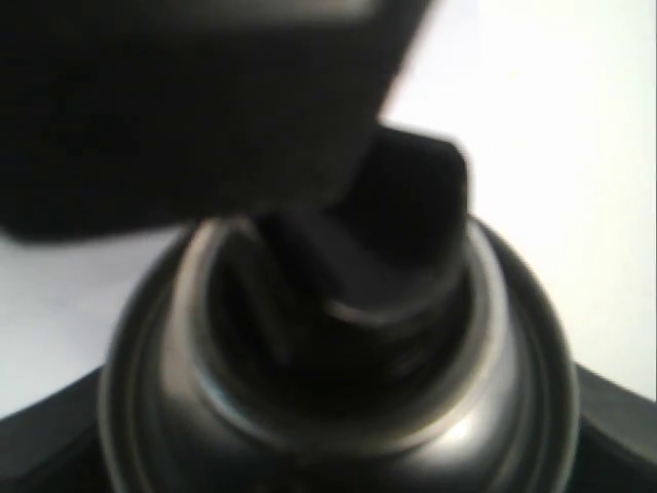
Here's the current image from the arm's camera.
Query: What's the distance to the point at 587,270 from the camera position? Answer in m. Digits only.
Result: 0.308
Query: What's the additional depth of the point at 519,113 compared with the point at 72,313? Answer in m. Digits only.
Result: 0.102
Query: What depth does the camera see the point at 108,279 at? Answer in m. Digits only.
Result: 0.149
Query: Please tell me the depth of the point at 602,316 as seen from the camera. Answer in m. Digits only.
Result: 0.328
Query: Between the point at 558,210 and the point at 17,370, which is nearer the lens?
Result: point at 17,370
Query: Can you measure the point at 72,313 to the point at 17,370? Answer in m. Digits only.
Result: 0.020
